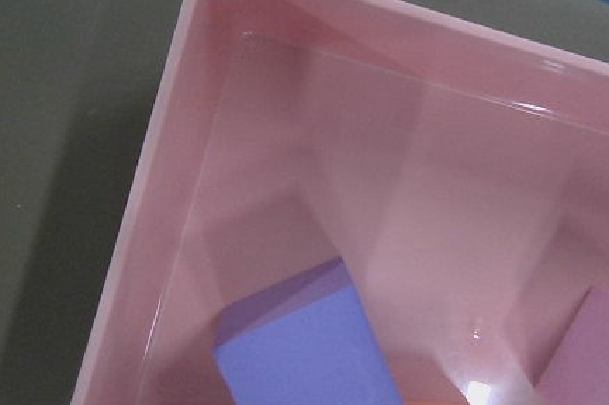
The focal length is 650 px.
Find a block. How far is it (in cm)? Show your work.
Pixel: (303, 364)
Edge pixels: (236, 402), (376, 341)
Size in the image = sqrt((376 - 236)^2 + (402 - 341)^2) = 153 px
Physical size ≈ 6.0 cm
Depth = focal length * physical size / size in the image = 650 * 6.0 / 153 = 25.5 cm
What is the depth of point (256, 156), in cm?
33.1
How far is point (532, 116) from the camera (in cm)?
34.9
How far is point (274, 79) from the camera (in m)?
0.334
